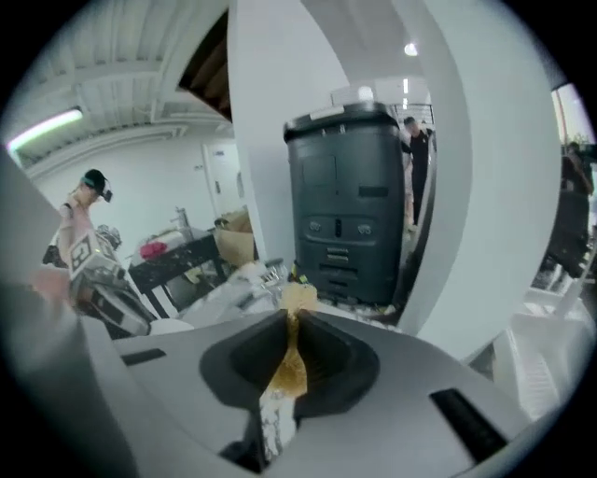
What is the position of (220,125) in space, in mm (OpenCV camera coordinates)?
(-1709, -2643, 2445)

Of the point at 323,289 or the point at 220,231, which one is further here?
the point at 220,231

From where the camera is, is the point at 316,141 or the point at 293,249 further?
the point at 293,249

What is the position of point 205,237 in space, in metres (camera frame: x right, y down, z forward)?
(-0.515, -0.021, 0.727)

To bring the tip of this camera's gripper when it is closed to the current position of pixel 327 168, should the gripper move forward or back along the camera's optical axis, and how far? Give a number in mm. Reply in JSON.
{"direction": "forward", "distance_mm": 424}

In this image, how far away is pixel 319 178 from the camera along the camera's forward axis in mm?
567

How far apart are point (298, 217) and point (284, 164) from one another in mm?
401

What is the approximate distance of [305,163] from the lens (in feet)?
1.880

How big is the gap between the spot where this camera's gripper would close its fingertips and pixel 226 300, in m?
0.331

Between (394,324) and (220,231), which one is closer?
(394,324)

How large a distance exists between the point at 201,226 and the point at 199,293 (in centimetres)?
259.9

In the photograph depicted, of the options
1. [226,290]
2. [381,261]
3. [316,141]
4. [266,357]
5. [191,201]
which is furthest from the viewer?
[191,201]

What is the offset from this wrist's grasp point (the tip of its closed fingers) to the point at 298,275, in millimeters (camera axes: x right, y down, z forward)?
(23, 167, 772)

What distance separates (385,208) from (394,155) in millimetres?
208

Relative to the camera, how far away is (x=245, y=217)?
123.7cm

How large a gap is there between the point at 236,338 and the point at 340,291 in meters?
0.756

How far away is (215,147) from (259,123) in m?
3.135

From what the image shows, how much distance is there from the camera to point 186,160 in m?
2.346

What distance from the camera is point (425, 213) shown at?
2.083ft

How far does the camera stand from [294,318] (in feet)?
0.345

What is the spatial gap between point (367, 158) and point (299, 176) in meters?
0.303

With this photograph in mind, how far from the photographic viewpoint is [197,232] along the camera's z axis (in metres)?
0.812

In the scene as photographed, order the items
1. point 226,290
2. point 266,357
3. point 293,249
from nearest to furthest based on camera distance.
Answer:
point 266,357, point 226,290, point 293,249

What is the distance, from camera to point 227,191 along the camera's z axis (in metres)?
3.245

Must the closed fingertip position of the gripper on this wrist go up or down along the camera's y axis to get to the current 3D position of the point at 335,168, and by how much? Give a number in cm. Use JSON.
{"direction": "up", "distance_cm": 34.5}

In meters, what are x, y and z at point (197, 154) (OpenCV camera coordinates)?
(-2.206, -1.952, 2.483)

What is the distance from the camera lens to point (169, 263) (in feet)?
1.853
